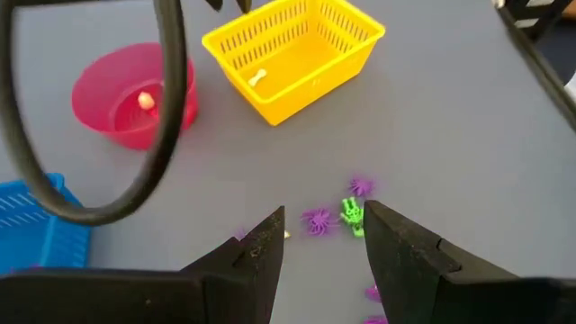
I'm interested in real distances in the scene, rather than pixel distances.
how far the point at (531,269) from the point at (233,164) 10.5 in
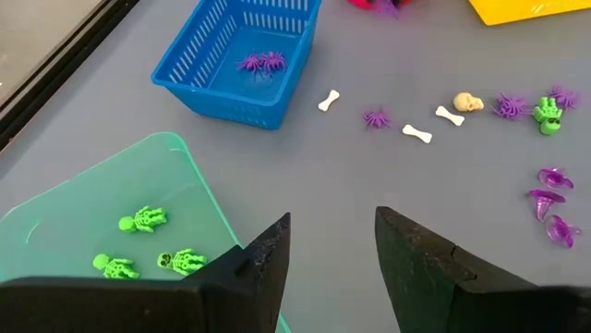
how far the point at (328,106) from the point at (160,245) 7.5 in
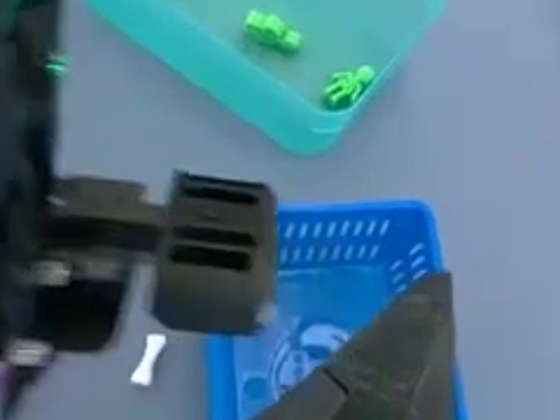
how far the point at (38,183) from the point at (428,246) 8.5 in
